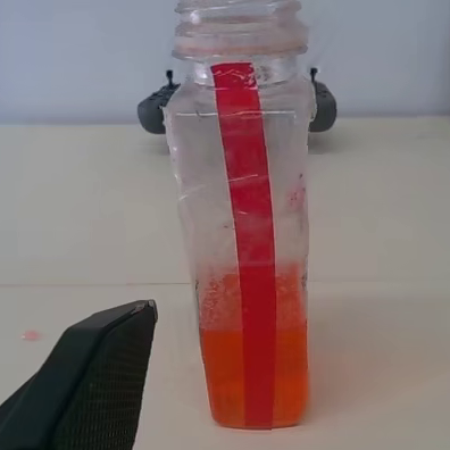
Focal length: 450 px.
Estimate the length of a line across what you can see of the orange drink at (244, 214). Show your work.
True size ≈ 4.2 cm
Endpoints: (180, 214), (307, 214)
Apparent size = 307 - 180 = 127 px
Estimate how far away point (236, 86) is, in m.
0.129
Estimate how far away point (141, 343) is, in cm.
9.2
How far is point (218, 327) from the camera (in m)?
0.163
